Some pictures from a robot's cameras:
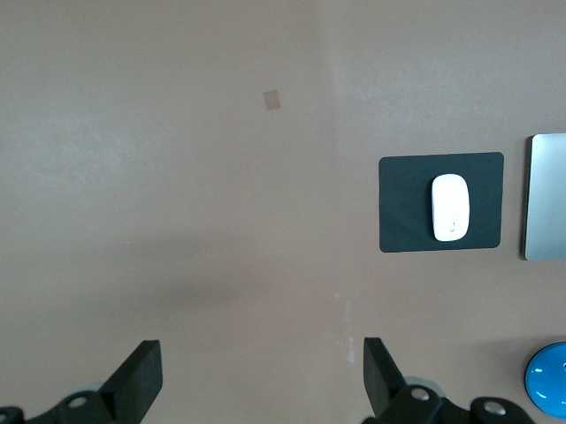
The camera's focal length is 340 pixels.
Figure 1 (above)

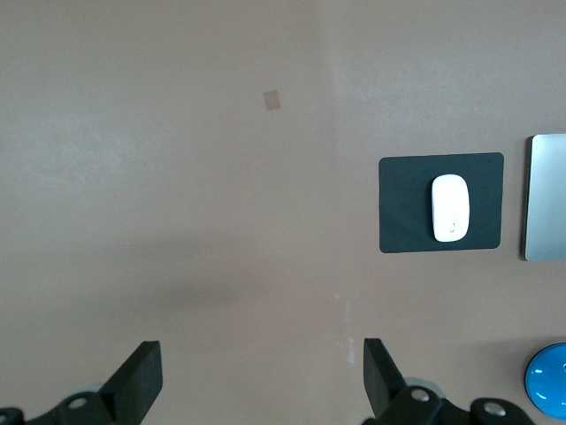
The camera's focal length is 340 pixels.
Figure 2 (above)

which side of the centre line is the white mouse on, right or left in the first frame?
right
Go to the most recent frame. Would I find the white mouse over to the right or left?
right
